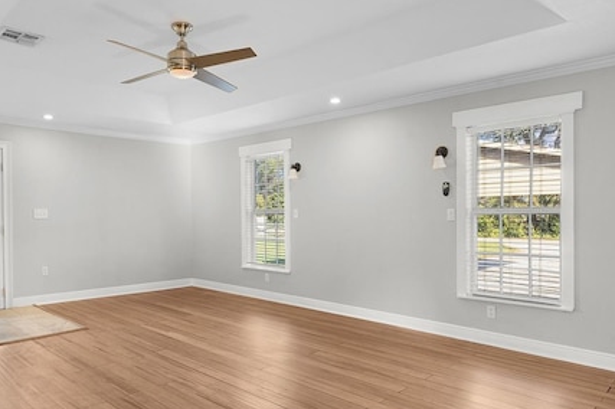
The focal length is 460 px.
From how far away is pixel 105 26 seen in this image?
12.4 feet

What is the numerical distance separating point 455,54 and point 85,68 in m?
3.61

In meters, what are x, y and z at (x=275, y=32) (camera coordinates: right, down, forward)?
(-0.30, -1.53, 4.18)

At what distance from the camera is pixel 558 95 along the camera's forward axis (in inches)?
172

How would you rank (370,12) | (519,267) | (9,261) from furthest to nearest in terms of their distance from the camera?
(9,261)
(519,267)
(370,12)

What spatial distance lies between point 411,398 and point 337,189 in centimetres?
308

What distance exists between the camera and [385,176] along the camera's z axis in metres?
5.46

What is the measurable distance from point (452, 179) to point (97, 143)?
4975mm

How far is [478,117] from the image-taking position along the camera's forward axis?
15.7 ft

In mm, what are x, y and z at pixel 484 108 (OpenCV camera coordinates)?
(1675, -914, 4755)

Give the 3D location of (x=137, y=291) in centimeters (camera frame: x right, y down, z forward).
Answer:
(-271, 139, 703)

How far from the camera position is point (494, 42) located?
372cm

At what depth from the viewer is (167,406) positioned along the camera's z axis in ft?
9.55

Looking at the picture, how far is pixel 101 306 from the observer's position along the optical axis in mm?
5987

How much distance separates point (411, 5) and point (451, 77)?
0.99 m

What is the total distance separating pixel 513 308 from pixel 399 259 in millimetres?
1224

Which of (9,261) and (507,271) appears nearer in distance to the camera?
(507,271)

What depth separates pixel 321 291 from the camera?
604 centimetres

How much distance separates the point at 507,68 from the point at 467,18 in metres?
0.87

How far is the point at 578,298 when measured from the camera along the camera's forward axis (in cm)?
423

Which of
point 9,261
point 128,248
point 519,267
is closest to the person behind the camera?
point 519,267

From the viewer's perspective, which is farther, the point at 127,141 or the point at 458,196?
the point at 127,141
